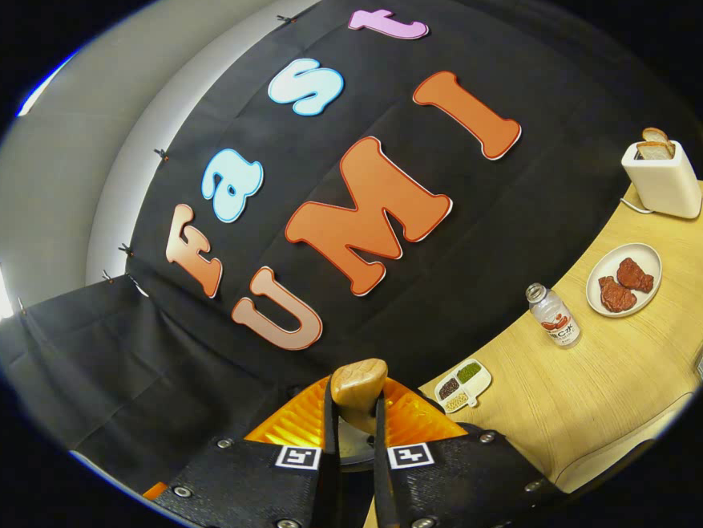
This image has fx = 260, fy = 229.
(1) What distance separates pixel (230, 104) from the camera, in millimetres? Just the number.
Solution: 632
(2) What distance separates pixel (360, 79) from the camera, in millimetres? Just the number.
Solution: 535
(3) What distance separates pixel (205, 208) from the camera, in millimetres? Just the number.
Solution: 758
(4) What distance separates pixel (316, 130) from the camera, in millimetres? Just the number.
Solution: 606
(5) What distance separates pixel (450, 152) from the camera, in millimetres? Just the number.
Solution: 555
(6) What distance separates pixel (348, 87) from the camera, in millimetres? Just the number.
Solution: 551
